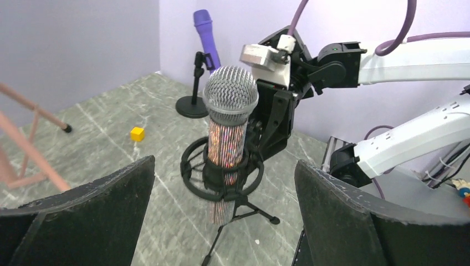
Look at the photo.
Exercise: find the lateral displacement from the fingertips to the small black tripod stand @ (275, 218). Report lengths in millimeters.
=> 91 mm right
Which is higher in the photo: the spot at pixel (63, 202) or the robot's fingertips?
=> the robot's fingertips
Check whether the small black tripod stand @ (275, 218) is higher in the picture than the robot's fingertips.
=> no
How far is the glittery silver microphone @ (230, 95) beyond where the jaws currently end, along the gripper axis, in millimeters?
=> about 78 mm
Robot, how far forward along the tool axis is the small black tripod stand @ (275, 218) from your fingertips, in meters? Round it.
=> about 0.10 m
